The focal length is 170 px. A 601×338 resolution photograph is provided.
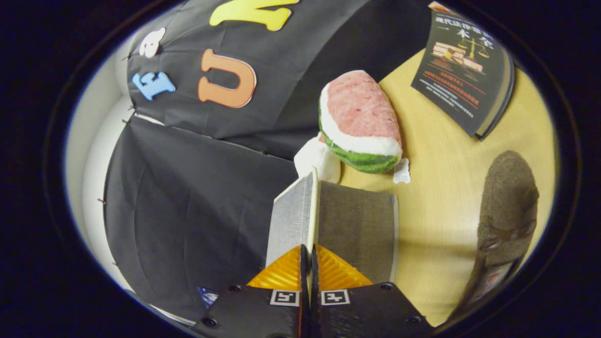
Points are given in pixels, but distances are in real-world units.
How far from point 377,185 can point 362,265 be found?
19.9cm

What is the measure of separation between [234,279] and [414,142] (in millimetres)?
1234

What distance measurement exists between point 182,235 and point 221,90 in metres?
0.980

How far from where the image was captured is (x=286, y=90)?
0.576m

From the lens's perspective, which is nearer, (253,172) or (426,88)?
(426,88)

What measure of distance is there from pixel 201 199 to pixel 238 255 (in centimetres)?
45.6

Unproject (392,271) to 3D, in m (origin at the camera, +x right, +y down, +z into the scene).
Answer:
(0.140, 0.185, 0.181)

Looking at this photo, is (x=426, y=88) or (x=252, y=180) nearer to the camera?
(x=426, y=88)

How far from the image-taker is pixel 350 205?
193mm

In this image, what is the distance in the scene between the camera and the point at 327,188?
0.613ft

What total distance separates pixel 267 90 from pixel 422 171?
2.047ft

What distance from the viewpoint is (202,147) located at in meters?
0.925

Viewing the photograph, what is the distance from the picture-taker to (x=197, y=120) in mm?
830

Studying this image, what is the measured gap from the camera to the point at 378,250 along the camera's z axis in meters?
0.184

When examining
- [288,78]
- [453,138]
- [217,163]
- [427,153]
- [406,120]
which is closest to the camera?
[453,138]

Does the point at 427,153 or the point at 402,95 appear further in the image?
the point at 402,95

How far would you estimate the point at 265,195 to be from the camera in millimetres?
960

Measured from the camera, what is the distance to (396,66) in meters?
0.363

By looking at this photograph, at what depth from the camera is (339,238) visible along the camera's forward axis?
16.8cm

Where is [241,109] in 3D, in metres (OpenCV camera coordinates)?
(-0.285, -0.327, 0.717)

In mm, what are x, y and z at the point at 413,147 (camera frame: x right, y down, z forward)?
(207, -48, 252)

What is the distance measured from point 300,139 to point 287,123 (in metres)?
0.132

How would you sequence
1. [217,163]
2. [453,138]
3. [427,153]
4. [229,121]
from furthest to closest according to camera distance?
[217,163] > [229,121] > [427,153] > [453,138]
